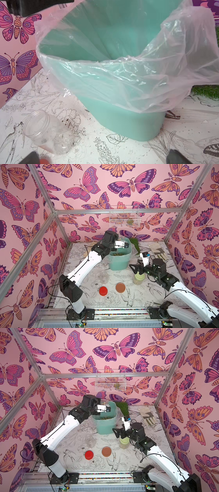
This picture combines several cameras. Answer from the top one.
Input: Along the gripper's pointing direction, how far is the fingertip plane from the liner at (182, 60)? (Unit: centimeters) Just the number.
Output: 6.7
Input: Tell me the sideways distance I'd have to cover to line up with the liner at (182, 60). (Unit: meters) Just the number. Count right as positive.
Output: 0.079
